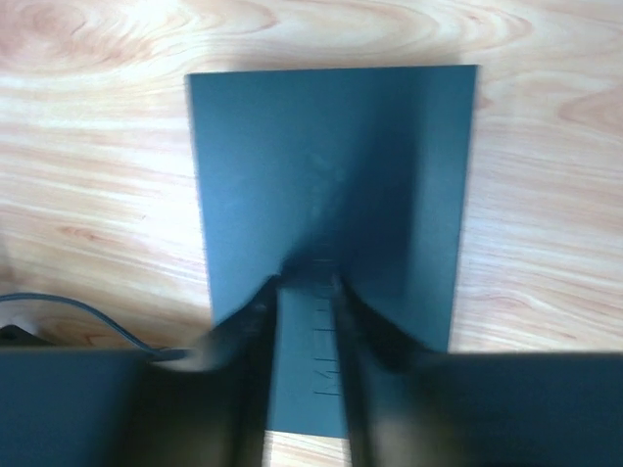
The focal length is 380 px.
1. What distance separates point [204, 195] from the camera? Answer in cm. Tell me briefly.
Maybe 14.8 cm.
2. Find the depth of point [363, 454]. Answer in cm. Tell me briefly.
Approximately 7.4 cm.
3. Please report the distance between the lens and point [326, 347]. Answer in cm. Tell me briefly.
About 16.2 cm from the camera.
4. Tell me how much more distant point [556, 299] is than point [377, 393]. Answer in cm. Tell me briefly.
Looks like 11.6 cm.
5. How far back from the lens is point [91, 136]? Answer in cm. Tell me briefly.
18.3 cm.
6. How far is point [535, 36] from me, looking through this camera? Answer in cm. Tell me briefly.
Maybe 13.5 cm.
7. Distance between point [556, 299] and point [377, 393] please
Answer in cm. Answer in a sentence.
I get 15.2 cm.
